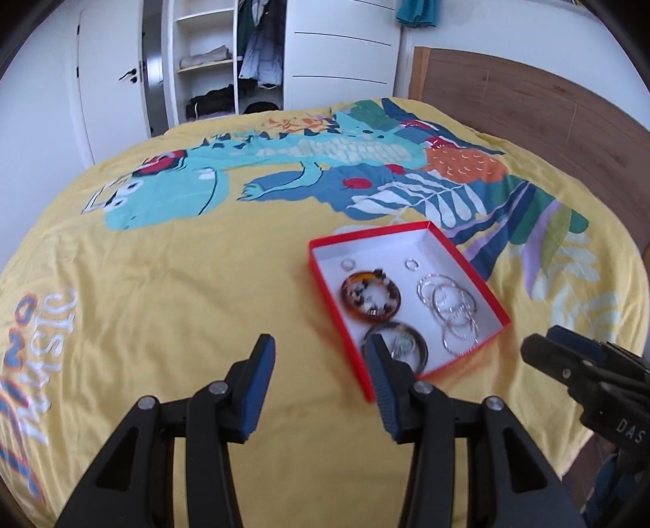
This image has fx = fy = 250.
Input: I want to know how far the spot at pixel column 511, row 290 is from the camera.
A. 18.2 centimeters B. 30.6 centimeters
Output: B
Input: Check if the spot at pixel column 299, row 420 is closer to camera than the spot at pixel column 163, row 320.
A. No B. Yes
Output: B
Input: The spot at pixel column 178, row 98 — depth?
A. 219.8 centimeters B. 51.9 centimeters C. 452.2 centimeters D. 106.8 centimeters
Output: D
Input: What distance is the spot at pixel column 374, row 76 from the camera at?
A. 128.7 centimeters B. 252.8 centimeters
Output: A
Input: camera to the spot at pixel column 120, row 371 distance pls
A. 20.1 centimeters B. 29.8 centimeters C. 13.6 centimeters D. 44.2 centimeters
Output: A
